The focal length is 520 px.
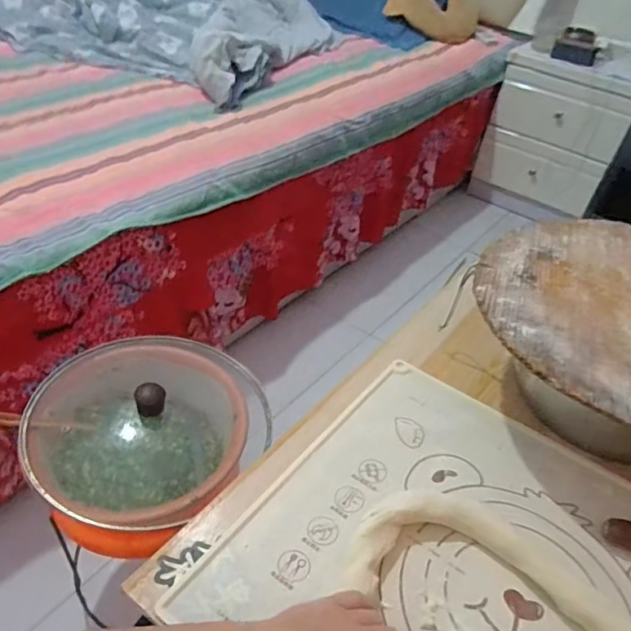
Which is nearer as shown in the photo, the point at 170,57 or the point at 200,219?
the point at 200,219

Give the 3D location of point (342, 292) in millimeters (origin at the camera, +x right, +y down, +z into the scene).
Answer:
(80, -59, 1626)

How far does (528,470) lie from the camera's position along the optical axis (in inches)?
21.41

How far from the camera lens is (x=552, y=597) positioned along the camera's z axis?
0.432m

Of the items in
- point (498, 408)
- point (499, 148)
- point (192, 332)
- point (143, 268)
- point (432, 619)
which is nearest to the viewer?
point (432, 619)

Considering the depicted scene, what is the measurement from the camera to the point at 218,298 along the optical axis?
3.982 ft

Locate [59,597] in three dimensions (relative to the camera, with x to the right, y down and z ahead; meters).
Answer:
(-0.466, 0.511, 0.867)

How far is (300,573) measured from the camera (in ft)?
1.433

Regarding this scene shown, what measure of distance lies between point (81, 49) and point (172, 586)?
1471 millimetres

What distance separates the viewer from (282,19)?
1.800 m

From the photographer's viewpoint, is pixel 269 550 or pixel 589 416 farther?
pixel 589 416

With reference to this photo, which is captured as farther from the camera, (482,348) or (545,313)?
(482,348)

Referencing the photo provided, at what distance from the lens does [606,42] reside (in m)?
1.850

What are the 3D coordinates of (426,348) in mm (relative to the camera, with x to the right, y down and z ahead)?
(143, 47, 683)

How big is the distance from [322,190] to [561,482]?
0.982 m

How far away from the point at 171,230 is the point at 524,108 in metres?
1.432

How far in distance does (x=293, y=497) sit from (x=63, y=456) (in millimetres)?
375

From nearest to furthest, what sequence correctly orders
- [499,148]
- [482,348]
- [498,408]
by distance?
[498,408], [482,348], [499,148]

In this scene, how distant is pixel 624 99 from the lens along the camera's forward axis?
1.743 meters

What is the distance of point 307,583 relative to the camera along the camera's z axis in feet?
1.410

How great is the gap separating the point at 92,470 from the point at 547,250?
0.638m

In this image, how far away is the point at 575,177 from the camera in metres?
1.923

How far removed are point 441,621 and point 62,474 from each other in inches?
20.03
